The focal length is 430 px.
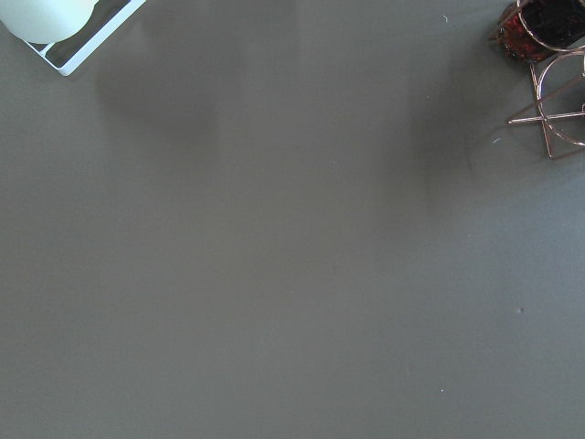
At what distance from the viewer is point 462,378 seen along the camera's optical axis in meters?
0.400

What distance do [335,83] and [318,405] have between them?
0.308m

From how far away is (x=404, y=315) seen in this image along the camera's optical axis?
40.3cm

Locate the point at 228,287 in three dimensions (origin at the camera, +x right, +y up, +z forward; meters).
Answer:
(-0.060, -0.061, 0.396)

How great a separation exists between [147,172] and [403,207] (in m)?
0.248

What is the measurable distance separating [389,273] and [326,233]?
0.071m

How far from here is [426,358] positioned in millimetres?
400

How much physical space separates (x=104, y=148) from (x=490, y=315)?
0.401 meters

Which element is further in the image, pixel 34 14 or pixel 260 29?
pixel 260 29

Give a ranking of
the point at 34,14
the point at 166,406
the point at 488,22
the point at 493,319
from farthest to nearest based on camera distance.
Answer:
the point at 488,22, the point at 493,319, the point at 166,406, the point at 34,14

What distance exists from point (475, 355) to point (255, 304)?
0.214 metres

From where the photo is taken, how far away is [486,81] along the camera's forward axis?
0.432m

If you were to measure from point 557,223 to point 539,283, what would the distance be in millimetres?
62

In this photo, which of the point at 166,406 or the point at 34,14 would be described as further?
the point at 166,406

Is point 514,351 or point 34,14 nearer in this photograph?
point 34,14

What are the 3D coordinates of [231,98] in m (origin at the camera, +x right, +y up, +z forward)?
(-0.060, 0.121, 0.415)

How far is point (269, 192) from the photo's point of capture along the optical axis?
40.8 centimetres

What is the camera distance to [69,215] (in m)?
0.395

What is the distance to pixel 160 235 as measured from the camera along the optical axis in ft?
1.304

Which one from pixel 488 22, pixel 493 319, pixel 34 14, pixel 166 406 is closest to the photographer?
pixel 34 14

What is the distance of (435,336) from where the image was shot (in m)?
0.403

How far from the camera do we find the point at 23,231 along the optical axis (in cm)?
39.1

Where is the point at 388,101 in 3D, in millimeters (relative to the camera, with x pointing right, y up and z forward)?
(96, 120, 424)
